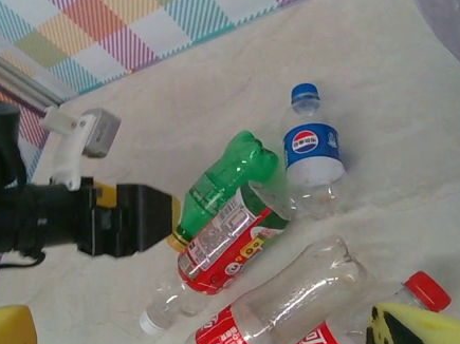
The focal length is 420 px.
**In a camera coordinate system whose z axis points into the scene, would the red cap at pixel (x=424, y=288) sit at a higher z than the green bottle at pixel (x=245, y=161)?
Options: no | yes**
no

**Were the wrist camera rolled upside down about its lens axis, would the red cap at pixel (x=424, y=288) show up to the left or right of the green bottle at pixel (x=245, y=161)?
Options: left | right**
left

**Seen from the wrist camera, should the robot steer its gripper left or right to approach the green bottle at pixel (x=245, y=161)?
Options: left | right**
right

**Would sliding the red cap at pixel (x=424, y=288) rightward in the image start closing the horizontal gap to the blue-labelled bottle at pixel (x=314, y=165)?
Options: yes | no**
no

